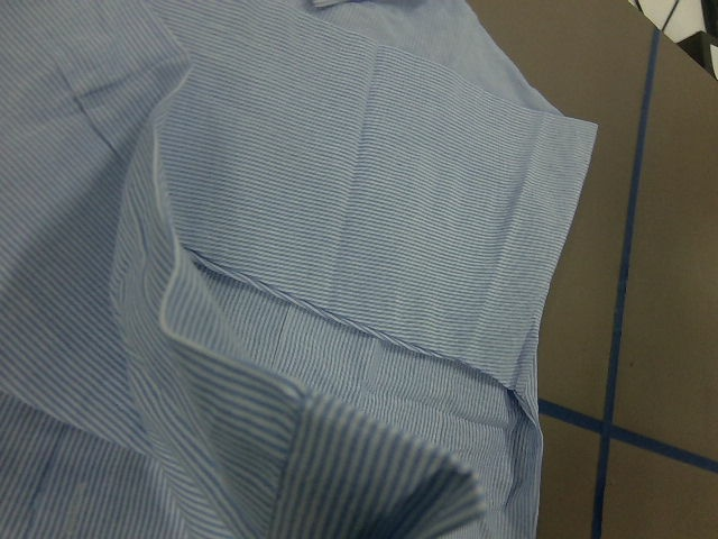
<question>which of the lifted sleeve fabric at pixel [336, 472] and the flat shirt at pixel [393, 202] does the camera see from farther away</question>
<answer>The flat shirt.</answer>
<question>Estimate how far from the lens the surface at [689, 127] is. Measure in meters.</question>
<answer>Maybe 0.555 meters.</answer>
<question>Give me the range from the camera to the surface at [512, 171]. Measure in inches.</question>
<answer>Maybe 15.6 inches.</answer>
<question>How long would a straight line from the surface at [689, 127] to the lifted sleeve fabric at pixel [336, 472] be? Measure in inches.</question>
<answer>About 23.9 inches.</answer>
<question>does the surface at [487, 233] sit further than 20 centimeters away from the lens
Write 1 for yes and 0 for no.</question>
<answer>1</answer>
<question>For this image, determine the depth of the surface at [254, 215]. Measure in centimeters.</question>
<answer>The surface at [254, 215] sits about 29.7 centimeters away.</answer>
